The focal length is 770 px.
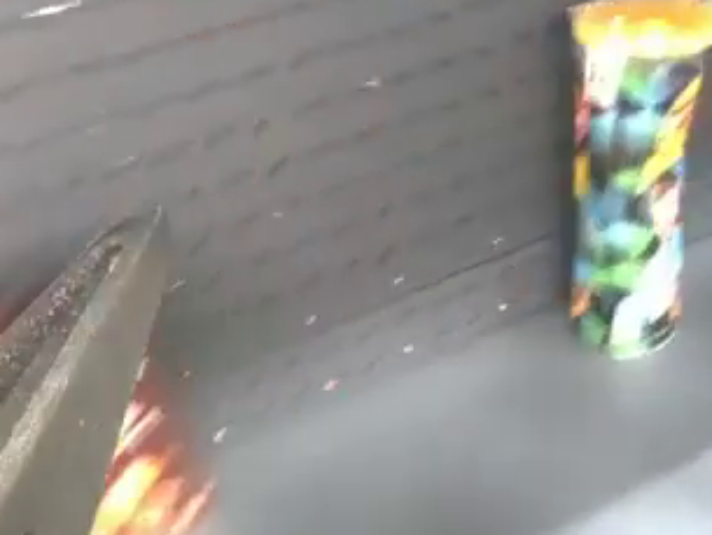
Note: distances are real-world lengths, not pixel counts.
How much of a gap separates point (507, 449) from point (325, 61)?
23.4 centimetres

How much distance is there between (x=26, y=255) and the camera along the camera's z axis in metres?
0.37

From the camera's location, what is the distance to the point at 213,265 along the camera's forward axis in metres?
0.40

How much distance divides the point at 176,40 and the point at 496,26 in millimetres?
171

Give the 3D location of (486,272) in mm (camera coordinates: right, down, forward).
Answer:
(85, 4, 485)

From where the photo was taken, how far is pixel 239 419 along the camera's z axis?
454mm

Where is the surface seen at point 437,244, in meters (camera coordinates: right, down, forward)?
(0.050, -0.013, 0.459)

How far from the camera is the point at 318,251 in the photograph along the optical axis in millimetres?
427

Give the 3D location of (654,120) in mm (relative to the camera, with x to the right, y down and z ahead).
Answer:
(157, -77, 390)

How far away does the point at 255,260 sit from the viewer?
41.4 centimetres

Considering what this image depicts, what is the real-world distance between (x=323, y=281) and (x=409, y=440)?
105mm

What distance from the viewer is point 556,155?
0.47 meters

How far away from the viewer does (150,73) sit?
35.3cm

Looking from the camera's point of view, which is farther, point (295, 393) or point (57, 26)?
point (295, 393)

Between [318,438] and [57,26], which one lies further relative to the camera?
[318,438]

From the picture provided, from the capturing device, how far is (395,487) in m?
0.42

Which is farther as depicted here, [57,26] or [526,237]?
[526,237]

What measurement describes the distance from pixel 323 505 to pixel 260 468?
4.8 cm

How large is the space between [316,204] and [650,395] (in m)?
0.23

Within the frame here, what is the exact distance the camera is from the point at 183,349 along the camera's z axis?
41.8 cm

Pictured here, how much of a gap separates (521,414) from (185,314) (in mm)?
203
